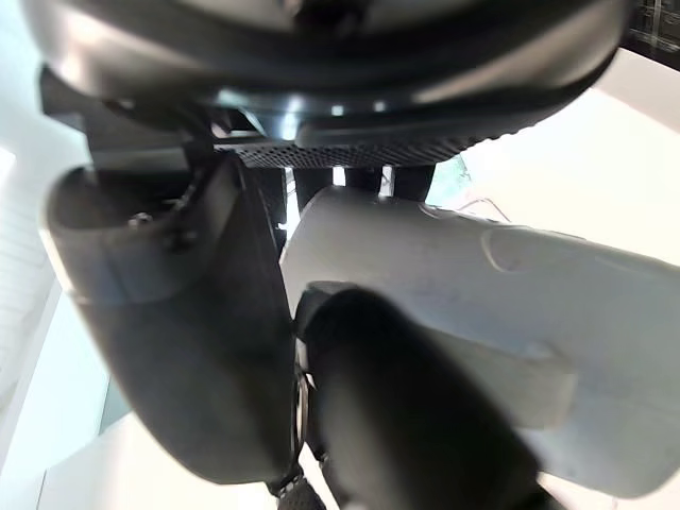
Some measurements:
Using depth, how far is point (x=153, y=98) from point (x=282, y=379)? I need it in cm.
5.5
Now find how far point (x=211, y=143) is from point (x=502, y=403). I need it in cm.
7.7
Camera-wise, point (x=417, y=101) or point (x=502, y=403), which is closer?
point (x=417, y=101)
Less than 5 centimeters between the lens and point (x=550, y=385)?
no
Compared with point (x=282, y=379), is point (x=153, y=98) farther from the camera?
no
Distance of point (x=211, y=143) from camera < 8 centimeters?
yes
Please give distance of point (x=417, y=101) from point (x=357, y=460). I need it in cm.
6.5
